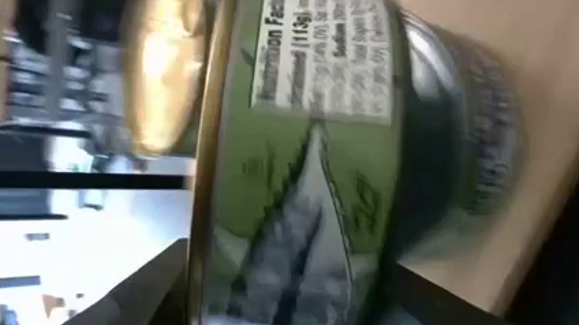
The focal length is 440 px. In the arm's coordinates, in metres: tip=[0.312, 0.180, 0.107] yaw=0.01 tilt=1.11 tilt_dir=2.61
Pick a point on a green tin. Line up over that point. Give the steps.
Green tin: pixel (314, 167)
Going straight down, the gripper lands at: (440, 255)
Offset right in the picture ≈ 0.035 m, ignoring height (the point only appears left of the landing spot because of the viewpoint)
Offset up in the picture ≈ 0.018 m
Picture right, in the arm's axes = (cos(yaw), sin(yaw)) = (cos(0.01), sin(0.01)) = (1.000, 0.010)
Picture up, in the arm's axes = (-sin(yaw), cos(yaw)) = (-0.010, 1.000)
Move = offset right × picture right + offset up × picture up = 0.035 × (1.000, 0.010) + 0.018 × (-0.010, 1.000) = (0.035, 0.018) m
New position = tip + move = (0.312, 0.180) + (0.035, 0.018) = (0.347, 0.198) m
Length of the move = √(0.035² + 0.018²) = 0.039 m
Lined up before the move (within 0.02 m)? 0.039 ≥ 0.02, so no
